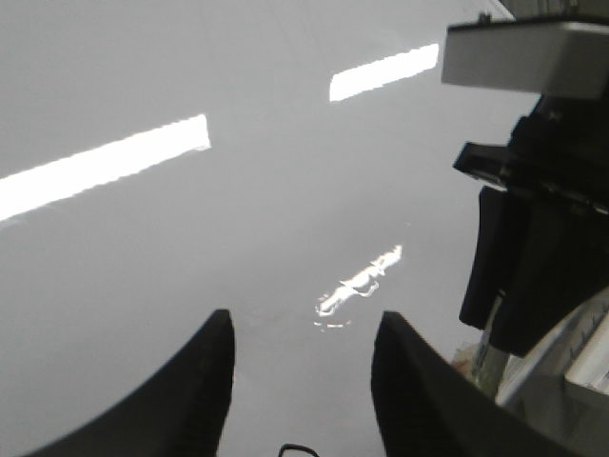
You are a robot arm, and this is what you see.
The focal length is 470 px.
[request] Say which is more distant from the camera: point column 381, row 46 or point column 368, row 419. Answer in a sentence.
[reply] The farther one is point column 381, row 46.
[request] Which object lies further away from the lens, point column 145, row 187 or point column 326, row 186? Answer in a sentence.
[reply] Point column 326, row 186 is the more distant one.
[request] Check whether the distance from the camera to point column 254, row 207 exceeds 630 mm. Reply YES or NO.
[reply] NO
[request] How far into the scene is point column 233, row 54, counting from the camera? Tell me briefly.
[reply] Maybe 453 mm.
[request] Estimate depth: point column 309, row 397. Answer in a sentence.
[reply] Its depth is about 333 mm.
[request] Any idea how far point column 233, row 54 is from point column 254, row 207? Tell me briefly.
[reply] Somewhere around 163 mm.
